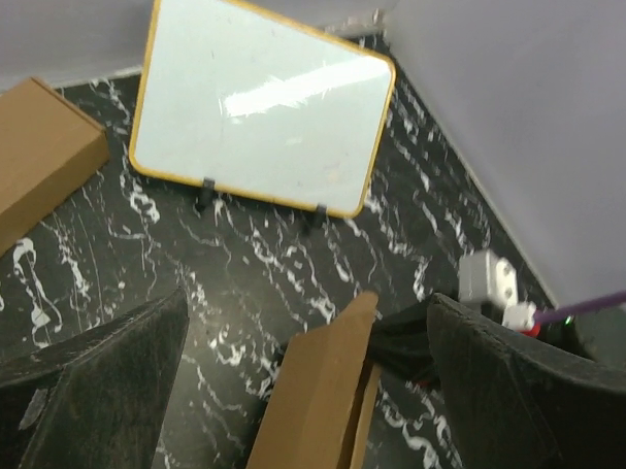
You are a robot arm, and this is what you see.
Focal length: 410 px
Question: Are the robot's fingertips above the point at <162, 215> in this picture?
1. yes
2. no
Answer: 2

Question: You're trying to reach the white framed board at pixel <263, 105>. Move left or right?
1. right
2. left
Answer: 2

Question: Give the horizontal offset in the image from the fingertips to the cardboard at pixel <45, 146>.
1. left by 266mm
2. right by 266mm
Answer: 1

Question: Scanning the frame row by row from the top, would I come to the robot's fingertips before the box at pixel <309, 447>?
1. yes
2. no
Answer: 1

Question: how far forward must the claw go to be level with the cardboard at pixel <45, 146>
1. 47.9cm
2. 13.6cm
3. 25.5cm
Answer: 3

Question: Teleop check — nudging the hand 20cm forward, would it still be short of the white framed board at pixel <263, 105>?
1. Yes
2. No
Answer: 1

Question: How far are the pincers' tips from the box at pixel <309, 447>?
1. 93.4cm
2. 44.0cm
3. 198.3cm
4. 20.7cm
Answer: 4

